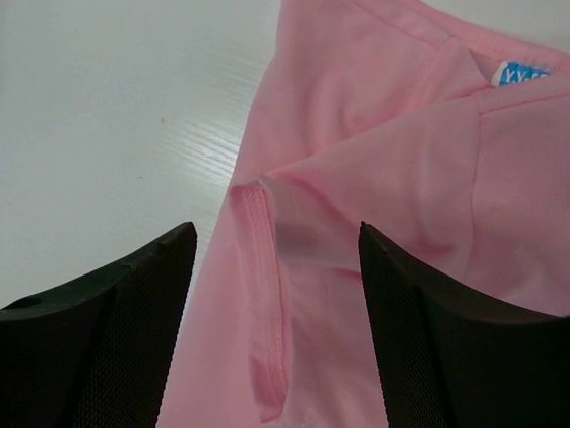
- Does a 1 in forward stroke of the gripper carry the fingertips past the pink t-shirt located at [384, 143]? Reply YES or NO.
- NO.
- Should the gripper move to the right or to the left in order to pull away from the blue neck label?
- Left.
- Moving the pink t-shirt located at [384, 143] toward the blue neck label: is that a move to the left or to the right in this view?
- Right.
- Vertically in the image, from the pink t-shirt located at [384, 143] to the blue neck label: up or down?
- Up.
